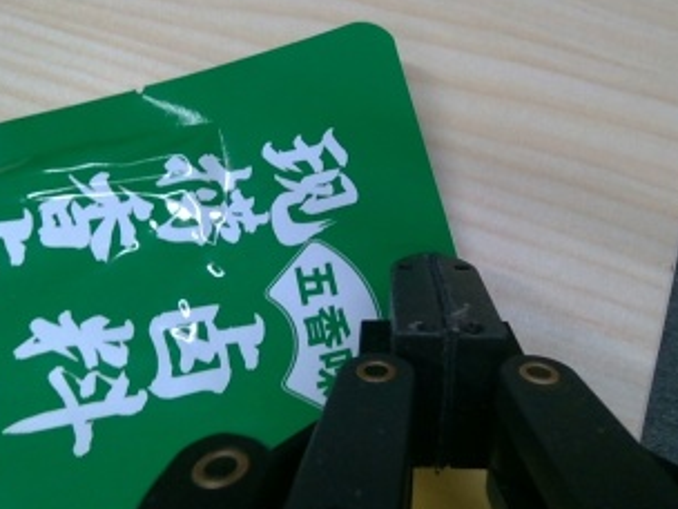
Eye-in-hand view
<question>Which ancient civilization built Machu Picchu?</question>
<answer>Machu Picchu was built by the Inca.</answer>
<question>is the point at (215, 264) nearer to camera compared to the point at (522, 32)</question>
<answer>Yep.</answer>
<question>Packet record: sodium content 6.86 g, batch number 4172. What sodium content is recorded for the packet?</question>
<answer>6.86 g</answer>
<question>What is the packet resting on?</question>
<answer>The packet is resting on a pale surface with a wood-grain look.</answer>
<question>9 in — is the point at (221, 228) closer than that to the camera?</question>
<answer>Yep.</answer>
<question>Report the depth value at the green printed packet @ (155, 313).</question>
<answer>4.8 in.</answer>
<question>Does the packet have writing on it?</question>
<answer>Yes, it does.</answer>
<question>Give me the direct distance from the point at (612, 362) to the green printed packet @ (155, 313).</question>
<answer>4.4 in.</answer>
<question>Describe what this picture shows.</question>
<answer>A black robotic gripper is positioned over a shiny green packet with white Chinese characters, lying on a light wood-grain surface.</answer>
